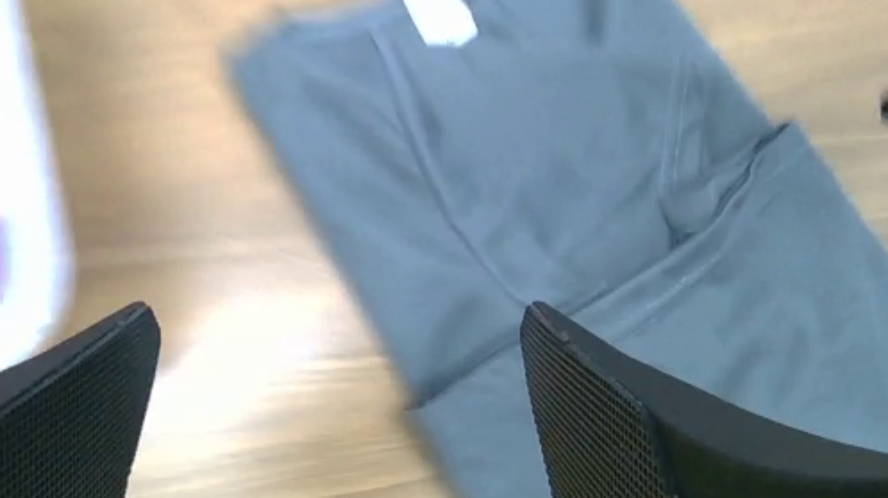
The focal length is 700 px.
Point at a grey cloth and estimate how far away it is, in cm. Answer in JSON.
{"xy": [578, 159], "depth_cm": 32.9}
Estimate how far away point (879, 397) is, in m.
0.313
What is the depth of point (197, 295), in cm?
31.3
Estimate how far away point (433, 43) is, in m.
0.338
